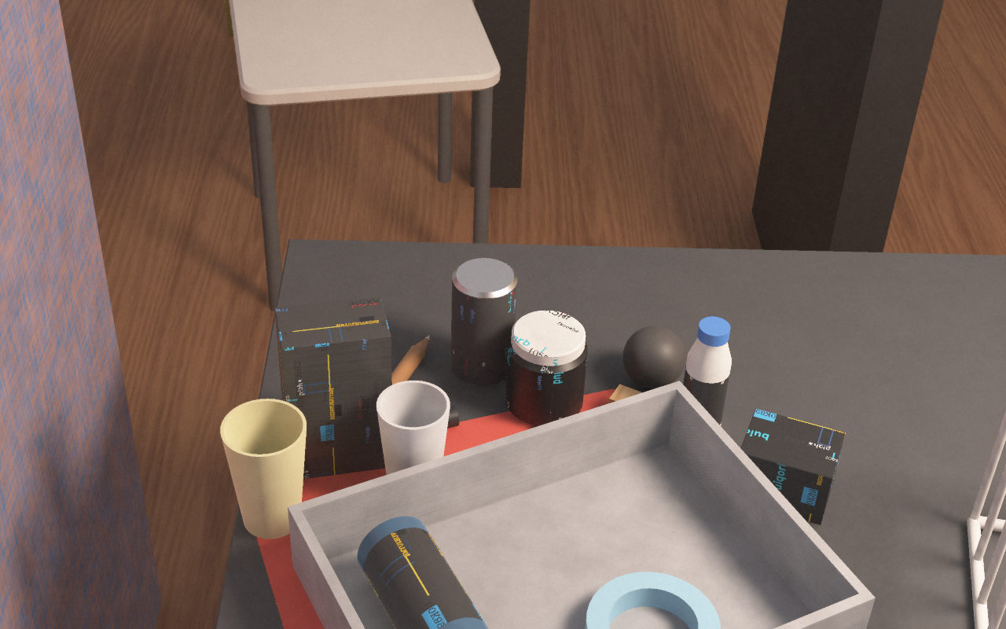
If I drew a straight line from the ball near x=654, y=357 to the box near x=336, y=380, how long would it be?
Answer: about 1.1 feet
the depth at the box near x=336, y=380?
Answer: about 4.3 feet
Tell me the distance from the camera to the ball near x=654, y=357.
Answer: about 4.7 feet
